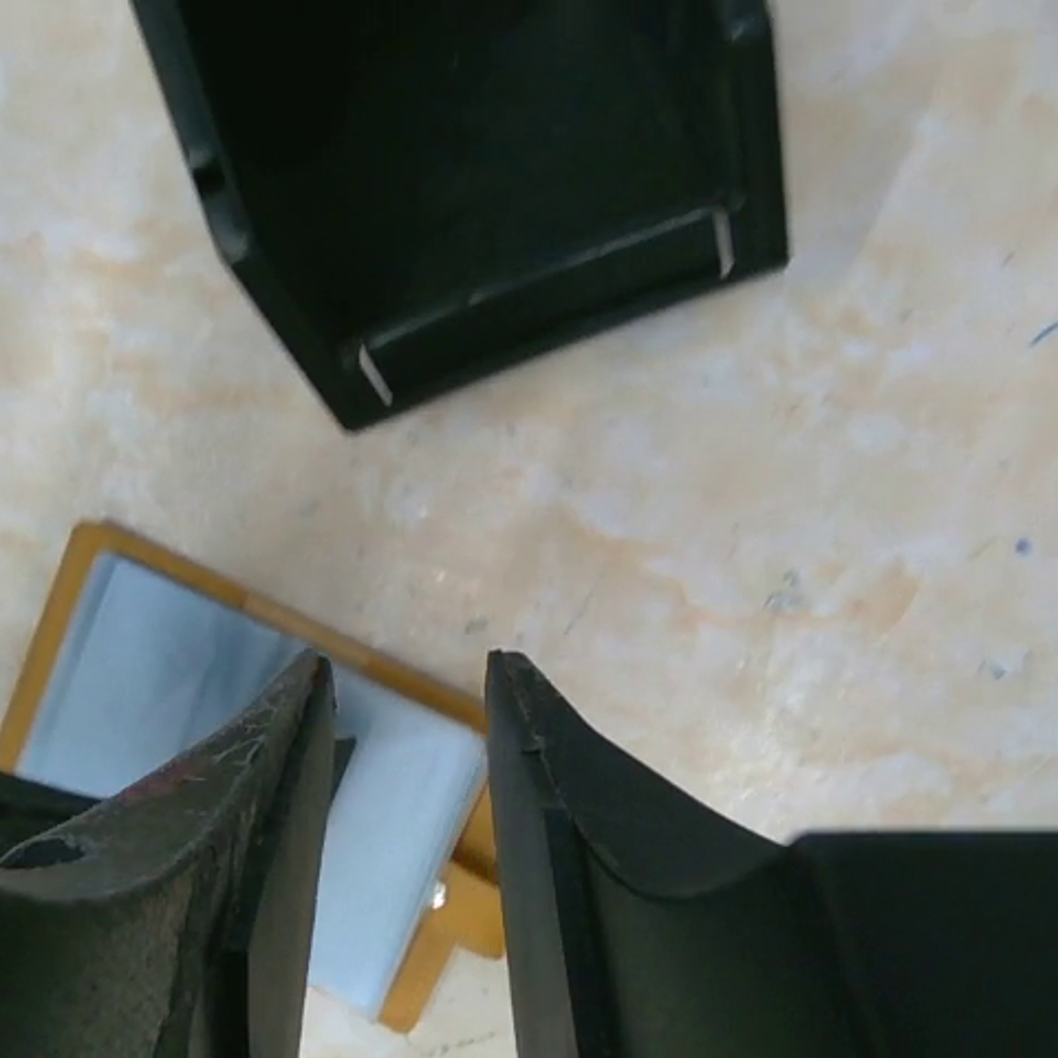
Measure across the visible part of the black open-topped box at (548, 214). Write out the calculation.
Physical size ≈ 12.9 cm
Opposite edges: (206, 214), (783, 214)
Size in pixels = 783 − 206 = 577 px
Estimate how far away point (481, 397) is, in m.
0.28
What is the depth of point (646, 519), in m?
0.27
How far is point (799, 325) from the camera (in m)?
0.26
